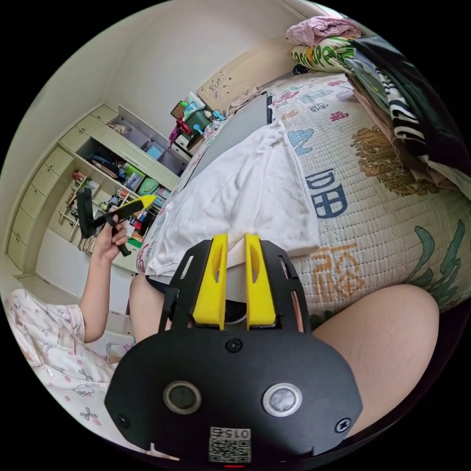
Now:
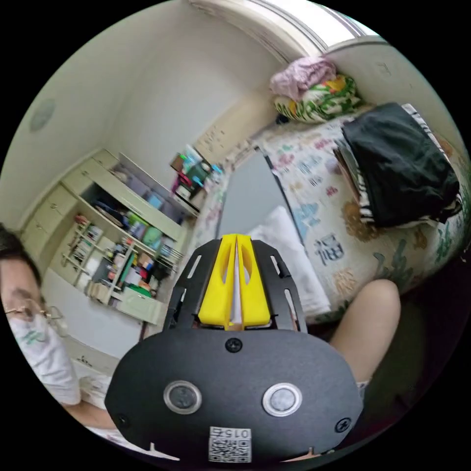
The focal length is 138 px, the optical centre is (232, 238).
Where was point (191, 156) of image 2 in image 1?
[192, 103]
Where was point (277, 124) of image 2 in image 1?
[294, 74]
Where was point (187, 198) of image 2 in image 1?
[185, 147]
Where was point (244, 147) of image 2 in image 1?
[252, 94]
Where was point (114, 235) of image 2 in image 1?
[110, 188]
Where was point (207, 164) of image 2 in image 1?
[210, 111]
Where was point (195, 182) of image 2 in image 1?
[194, 130]
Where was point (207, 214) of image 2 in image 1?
[195, 160]
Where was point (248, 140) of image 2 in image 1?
[257, 88]
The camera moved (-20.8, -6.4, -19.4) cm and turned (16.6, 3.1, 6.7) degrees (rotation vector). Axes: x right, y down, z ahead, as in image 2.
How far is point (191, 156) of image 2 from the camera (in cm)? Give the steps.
In image 1: (192, 103)
Lens distortion: too large to triangulate
Estimated depth: about 236.6 cm
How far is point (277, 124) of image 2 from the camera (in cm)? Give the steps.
In image 1: (294, 74)
Lens distortion: too large to triangulate
Estimated depth: about 170.0 cm
